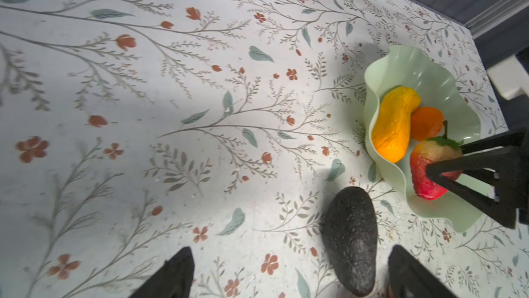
- If you stood behind the camera looking the way it points, which hand would be on the side of the mint-green fruit bowl at x=404, y=67: right or left?
= right
- To move the mint-green fruit bowl at x=404, y=67 toward the middle of the image, do I slide it right or left?
= left
